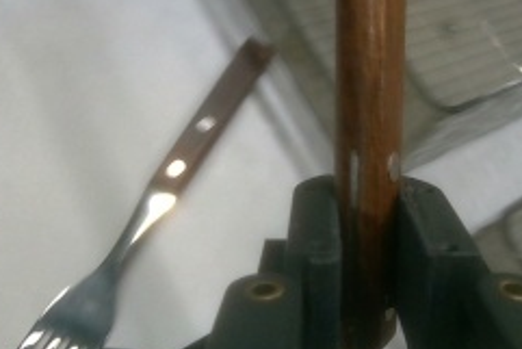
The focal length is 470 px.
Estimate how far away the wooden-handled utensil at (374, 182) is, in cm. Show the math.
True size ≈ 1.2 cm
Edge pixels: (336, 182), (399, 182)
Size in pixels = 399 - 336 = 63 px
Depth = focal length · true size / size in pixels = 470 · 1.2 / 63 = 9.0 cm
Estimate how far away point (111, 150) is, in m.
0.204
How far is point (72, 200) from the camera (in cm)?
19.0
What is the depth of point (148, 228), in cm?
19.5
